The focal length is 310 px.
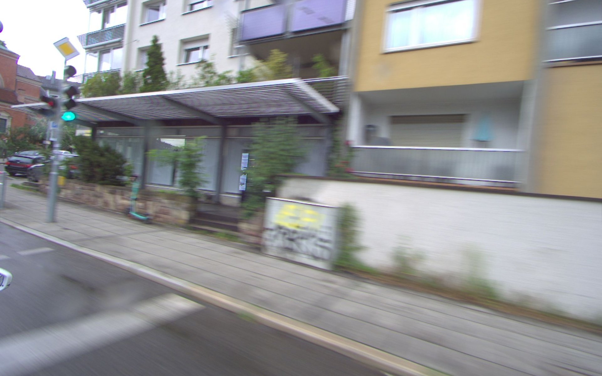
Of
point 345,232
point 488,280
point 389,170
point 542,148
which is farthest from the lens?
point 389,170

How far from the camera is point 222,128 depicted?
11485 millimetres

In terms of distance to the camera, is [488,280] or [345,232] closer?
[488,280]

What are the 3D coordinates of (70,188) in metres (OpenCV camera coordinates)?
(-8.33, -0.26, 11.13)

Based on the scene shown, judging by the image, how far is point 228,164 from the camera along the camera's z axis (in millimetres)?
11898

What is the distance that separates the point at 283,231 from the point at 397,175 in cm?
432

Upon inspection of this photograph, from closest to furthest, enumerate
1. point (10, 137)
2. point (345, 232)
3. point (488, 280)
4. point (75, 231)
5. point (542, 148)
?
point (488, 280) < point (345, 232) < point (75, 231) < point (542, 148) < point (10, 137)

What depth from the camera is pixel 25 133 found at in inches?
1422

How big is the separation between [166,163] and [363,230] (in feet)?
17.5

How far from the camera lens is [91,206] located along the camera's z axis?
33.1 feet

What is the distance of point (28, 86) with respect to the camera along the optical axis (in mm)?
42291

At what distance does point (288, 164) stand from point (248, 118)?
15.6 feet

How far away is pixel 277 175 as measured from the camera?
7197 millimetres

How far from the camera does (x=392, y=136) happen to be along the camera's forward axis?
1035cm

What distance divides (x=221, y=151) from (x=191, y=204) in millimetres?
3699

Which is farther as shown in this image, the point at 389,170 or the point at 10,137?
the point at 10,137

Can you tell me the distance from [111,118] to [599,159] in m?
17.0

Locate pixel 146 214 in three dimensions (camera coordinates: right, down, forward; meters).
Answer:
(-4.19, 0.48, 8.31)

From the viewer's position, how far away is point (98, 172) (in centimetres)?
1019

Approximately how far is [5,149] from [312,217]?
42285 mm

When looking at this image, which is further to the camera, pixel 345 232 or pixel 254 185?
pixel 254 185

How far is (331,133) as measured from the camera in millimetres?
9562

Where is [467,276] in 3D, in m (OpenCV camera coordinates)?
(2.70, 1.27, 5.05)
